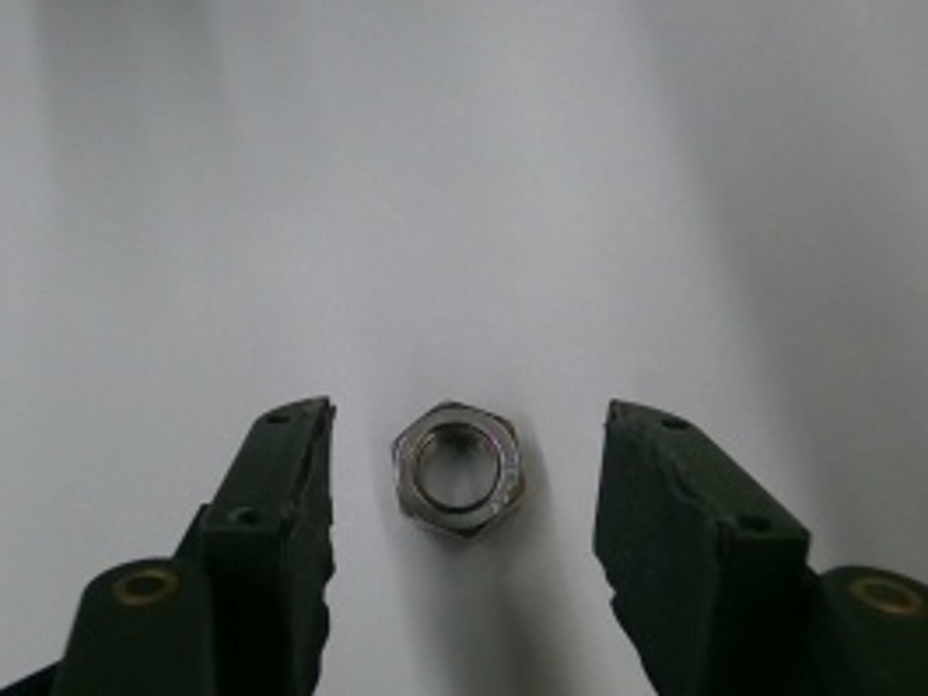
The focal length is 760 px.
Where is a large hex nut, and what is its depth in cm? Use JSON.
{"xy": [456, 421], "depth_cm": 13.4}
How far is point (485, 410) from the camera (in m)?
0.133
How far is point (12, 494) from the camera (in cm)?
14.8
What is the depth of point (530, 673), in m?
0.129
